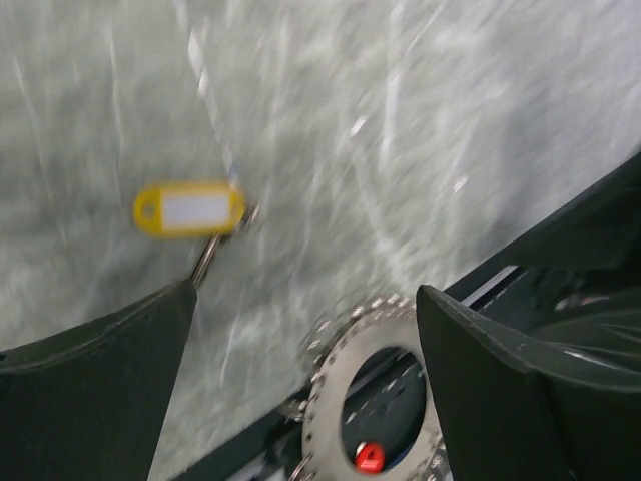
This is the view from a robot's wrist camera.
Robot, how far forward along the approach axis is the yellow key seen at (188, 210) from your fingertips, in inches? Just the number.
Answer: 1.6
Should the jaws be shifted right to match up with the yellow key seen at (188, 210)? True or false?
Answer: false
